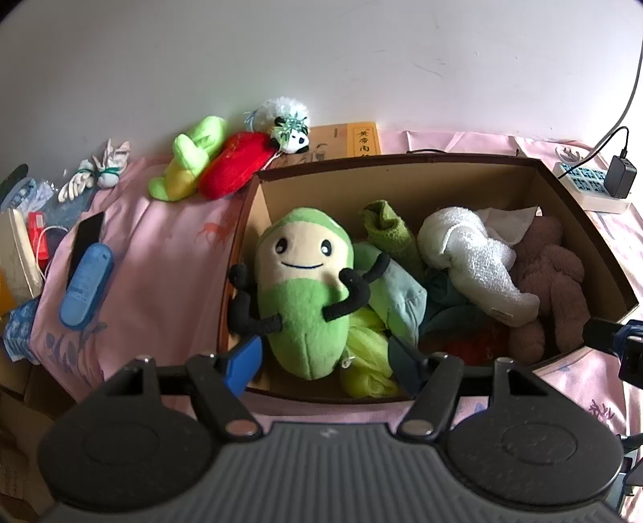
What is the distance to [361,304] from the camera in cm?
19.1

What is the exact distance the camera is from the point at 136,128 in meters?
0.50

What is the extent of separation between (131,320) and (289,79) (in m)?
0.46

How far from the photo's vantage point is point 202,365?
0.09 metres

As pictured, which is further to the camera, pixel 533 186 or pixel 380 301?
pixel 533 186

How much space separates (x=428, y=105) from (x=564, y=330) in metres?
0.45

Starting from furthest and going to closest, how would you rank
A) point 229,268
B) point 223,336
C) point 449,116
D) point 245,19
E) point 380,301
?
point 449,116, point 245,19, point 380,301, point 229,268, point 223,336

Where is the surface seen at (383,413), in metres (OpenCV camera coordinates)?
(0.042, 0.121, 0.225)

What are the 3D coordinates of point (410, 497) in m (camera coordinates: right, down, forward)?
(0.014, 0.040, 0.040)

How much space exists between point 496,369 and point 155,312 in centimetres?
37.0

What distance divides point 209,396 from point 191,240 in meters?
0.38

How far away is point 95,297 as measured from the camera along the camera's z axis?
1.109 feet

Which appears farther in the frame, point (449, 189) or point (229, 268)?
point (449, 189)

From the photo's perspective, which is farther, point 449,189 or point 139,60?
point 139,60

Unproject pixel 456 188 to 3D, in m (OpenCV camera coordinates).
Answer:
(0.135, -0.086, 0.297)

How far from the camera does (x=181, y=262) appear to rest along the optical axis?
0.38m

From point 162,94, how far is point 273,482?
2.127ft

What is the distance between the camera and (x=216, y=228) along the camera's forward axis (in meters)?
0.41

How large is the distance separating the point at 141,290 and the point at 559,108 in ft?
2.71

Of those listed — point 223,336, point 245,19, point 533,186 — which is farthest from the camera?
point 245,19

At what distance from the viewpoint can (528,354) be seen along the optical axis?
21.0cm

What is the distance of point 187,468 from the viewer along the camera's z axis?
0.04 m

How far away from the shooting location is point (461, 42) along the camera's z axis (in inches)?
14.57
